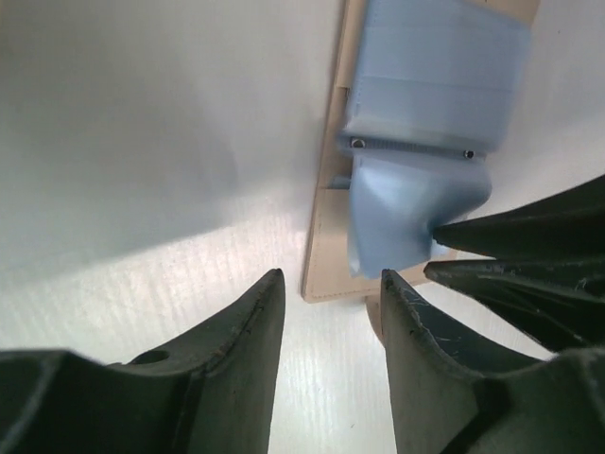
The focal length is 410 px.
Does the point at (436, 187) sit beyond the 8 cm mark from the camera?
yep
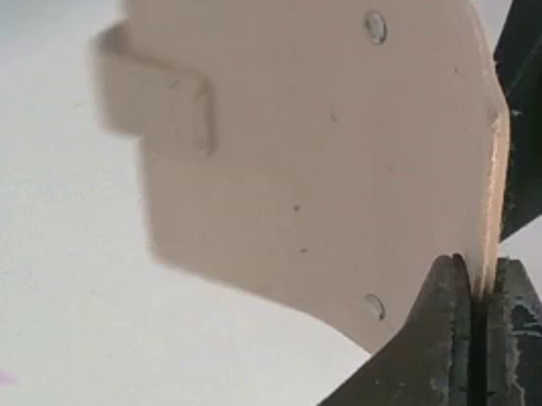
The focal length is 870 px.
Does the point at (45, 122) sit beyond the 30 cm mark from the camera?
yep
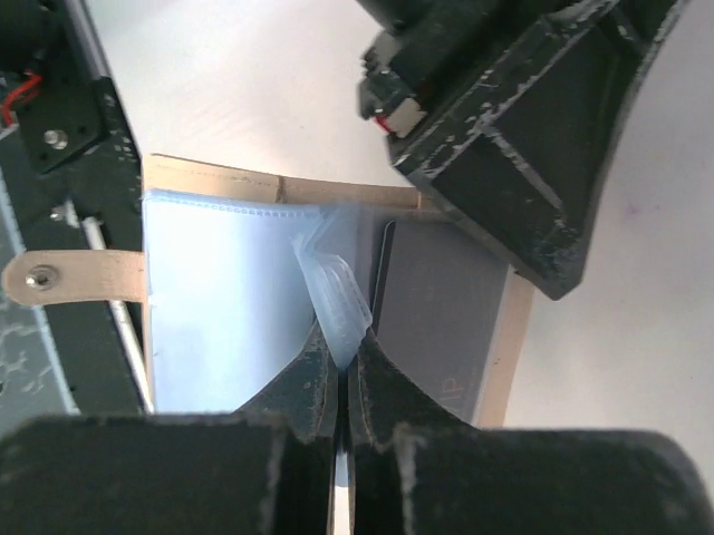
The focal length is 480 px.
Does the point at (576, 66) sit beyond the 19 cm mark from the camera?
nope
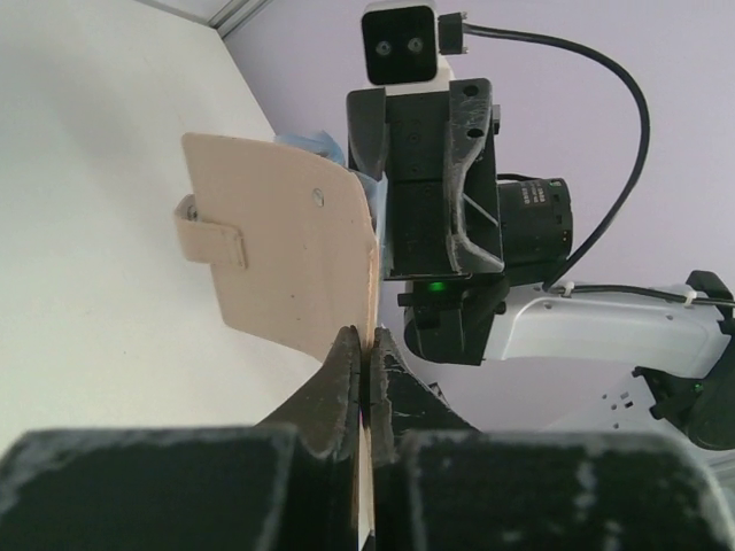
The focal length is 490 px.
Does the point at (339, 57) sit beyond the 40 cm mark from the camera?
yep
